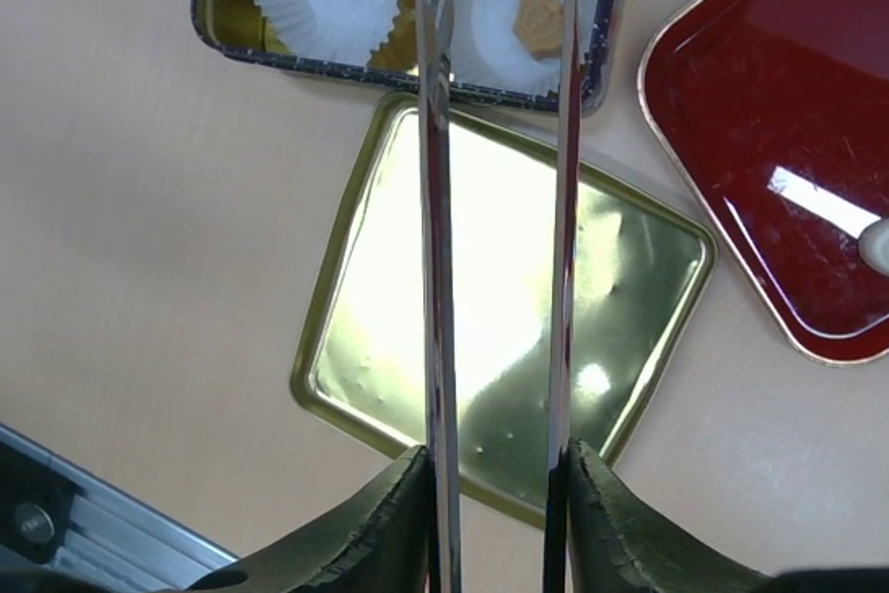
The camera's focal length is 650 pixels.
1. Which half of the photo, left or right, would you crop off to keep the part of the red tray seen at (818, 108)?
Left
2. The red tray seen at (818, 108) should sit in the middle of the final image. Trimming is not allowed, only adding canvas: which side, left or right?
Right
